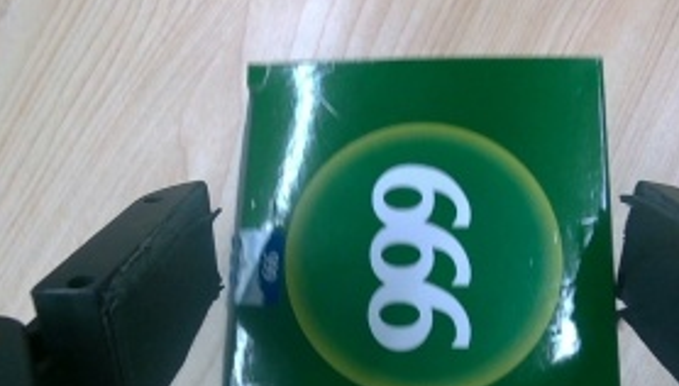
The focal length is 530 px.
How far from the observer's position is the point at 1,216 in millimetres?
212

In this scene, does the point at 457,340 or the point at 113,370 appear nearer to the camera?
the point at 113,370

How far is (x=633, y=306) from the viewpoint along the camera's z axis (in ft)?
0.310

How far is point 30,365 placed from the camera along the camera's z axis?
0.066 meters

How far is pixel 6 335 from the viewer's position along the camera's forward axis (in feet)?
0.230

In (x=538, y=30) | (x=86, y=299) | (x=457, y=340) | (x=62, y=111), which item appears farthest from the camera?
(x=62, y=111)

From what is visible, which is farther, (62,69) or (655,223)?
(62,69)

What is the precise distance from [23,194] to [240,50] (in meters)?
0.100

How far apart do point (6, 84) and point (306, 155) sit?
0.179m

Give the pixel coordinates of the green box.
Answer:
(426,272)

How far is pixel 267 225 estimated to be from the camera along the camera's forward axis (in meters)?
0.104

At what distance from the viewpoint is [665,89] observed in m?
0.176

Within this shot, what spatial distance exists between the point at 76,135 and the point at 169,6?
62 millimetres

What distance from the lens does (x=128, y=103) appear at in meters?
0.213

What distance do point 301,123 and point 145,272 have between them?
0.042 m

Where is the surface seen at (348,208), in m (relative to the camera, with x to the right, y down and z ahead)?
(0.002, 0.003, 0.101)

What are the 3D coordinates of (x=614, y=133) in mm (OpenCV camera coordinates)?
(94, -20, 175)

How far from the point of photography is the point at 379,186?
0.330ft
